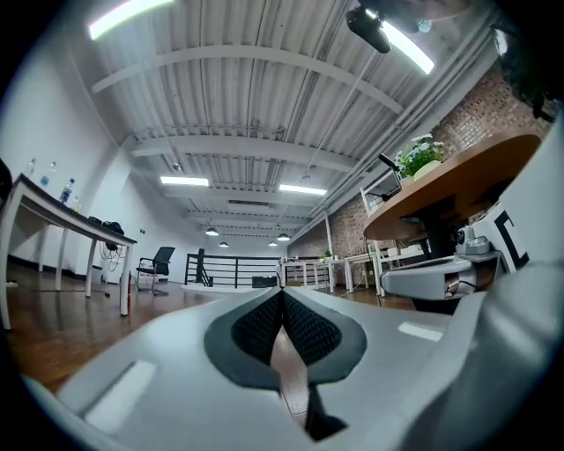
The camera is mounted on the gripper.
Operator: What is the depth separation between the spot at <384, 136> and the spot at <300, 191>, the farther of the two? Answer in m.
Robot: 1.32m
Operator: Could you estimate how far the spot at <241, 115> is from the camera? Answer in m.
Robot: 1.89m
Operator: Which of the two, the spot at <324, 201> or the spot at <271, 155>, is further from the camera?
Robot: The spot at <324, 201>
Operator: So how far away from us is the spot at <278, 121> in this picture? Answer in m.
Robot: 2.05m
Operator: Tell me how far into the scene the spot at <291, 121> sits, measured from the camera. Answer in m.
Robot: 2.05m
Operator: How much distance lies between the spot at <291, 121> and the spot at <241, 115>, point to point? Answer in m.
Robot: 0.89m
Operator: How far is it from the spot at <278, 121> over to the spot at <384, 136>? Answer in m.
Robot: 1.98m
